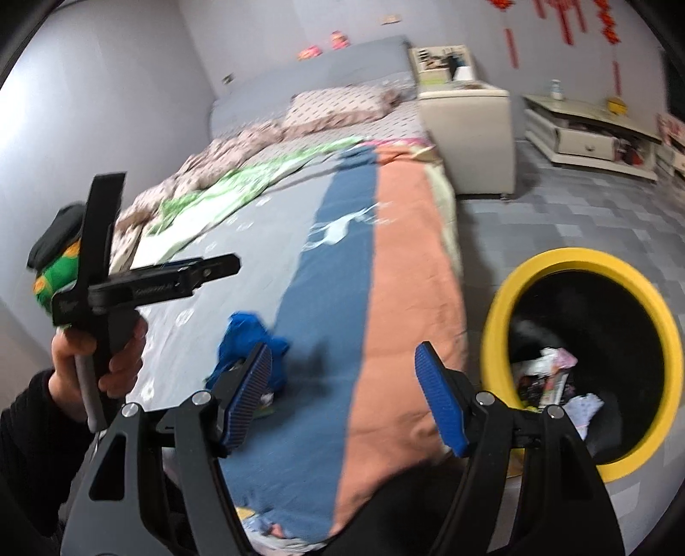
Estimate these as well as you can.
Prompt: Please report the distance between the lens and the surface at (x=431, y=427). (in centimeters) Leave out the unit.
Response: 21.1

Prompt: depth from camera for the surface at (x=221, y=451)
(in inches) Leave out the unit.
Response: 2.4

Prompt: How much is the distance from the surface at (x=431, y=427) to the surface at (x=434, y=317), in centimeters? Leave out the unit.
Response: 12.8

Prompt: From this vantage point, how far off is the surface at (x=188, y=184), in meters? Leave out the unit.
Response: 1.220

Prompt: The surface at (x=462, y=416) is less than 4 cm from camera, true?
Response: No

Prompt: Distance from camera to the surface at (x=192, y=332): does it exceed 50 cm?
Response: No

